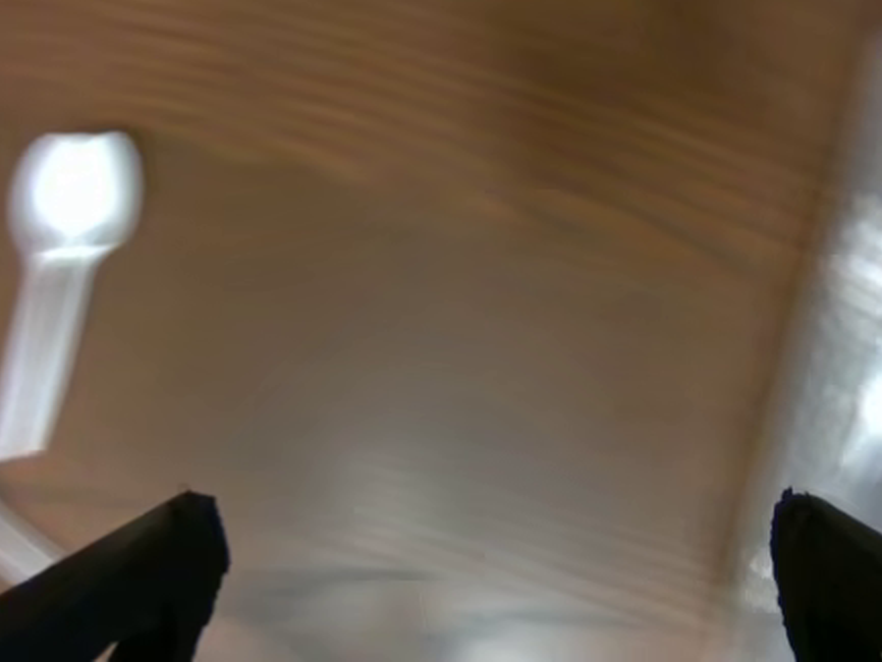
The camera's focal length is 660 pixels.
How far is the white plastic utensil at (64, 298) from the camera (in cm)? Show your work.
Physical span ≈ 15.3 cm
Opposite edges: (52, 428), (81, 134)
Span in the image = √((81 - 52)² + (428 - 134)²) = 295 px
Depth = focal length · physical span / span in the image = 660 · 15.3 / 295 = 34.2 cm
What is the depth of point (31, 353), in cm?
33.9
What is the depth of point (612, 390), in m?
0.331
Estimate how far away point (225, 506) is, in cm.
33.5
